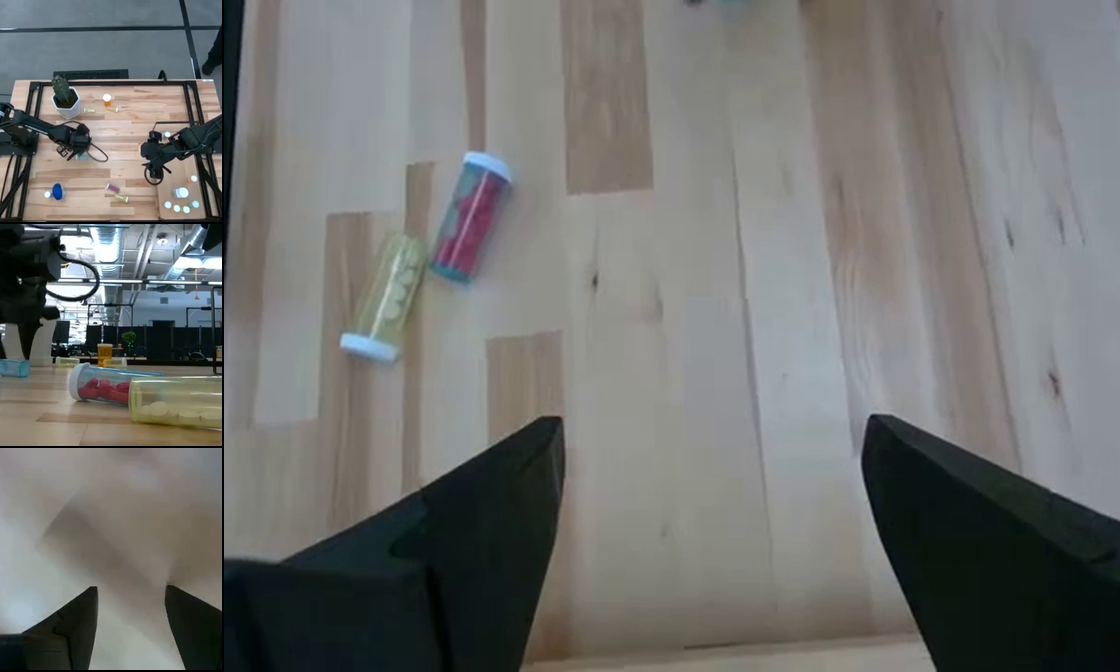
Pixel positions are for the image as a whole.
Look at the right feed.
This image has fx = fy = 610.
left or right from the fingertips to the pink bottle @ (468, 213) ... left
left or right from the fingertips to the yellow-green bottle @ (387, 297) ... left
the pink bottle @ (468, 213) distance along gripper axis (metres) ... 0.212
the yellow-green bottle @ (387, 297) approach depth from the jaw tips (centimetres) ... 19.5
